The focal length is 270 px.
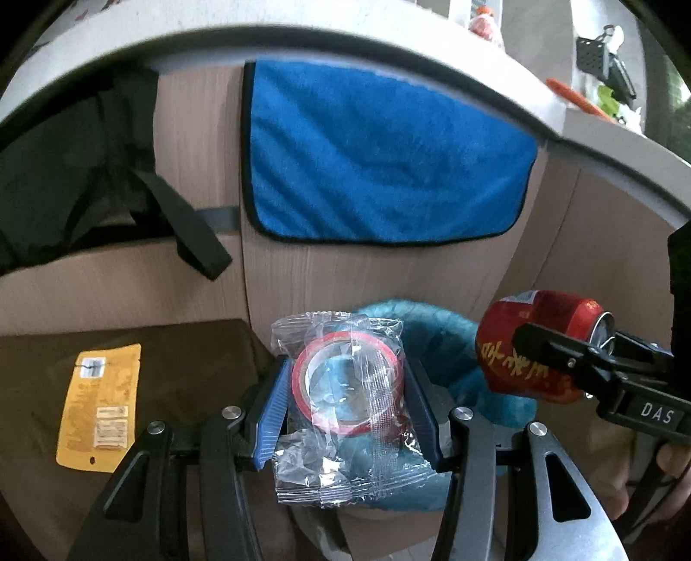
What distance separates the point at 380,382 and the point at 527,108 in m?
0.332

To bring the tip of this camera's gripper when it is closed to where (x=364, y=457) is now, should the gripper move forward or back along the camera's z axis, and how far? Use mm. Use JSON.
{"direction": "back", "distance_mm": 33}

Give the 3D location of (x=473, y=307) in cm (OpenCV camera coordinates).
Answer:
(22.1, 2.8, 42.6)

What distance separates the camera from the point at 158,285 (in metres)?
0.225

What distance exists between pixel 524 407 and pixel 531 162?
309mm

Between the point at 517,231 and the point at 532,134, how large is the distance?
0.158 metres

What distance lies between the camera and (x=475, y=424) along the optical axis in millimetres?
67

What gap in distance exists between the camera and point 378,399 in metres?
0.106

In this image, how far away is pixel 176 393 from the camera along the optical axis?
0.190 metres

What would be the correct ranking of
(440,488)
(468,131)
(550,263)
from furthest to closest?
(550,263) > (468,131) > (440,488)

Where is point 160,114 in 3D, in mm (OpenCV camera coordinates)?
(-147, -140, 136)

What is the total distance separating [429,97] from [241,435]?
0.894ft

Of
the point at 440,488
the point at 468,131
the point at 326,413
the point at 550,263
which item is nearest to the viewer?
the point at 326,413

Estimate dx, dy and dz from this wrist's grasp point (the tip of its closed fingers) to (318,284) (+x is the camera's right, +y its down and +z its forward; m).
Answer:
(-0.030, -0.042, 0.160)

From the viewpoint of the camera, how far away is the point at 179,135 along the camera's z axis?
0.507 ft

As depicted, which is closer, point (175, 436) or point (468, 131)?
point (175, 436)

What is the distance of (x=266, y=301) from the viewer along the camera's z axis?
28.1 centimetres

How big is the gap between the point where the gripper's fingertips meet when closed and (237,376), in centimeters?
14.4

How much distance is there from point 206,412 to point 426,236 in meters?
0.282

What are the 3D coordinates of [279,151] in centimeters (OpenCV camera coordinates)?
(-5.2, -10.9, 18.3)

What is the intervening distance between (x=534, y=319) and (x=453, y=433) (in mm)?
116

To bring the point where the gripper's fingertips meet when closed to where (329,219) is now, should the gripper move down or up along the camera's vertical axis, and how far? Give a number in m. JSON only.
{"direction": "up", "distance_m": 0.099}

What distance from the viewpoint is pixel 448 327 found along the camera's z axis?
319 mm

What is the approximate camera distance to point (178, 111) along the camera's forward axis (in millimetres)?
141

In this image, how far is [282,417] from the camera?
0.092 meters

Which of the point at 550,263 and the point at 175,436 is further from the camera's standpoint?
the point at 550,263

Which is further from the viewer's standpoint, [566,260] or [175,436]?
[566,260]
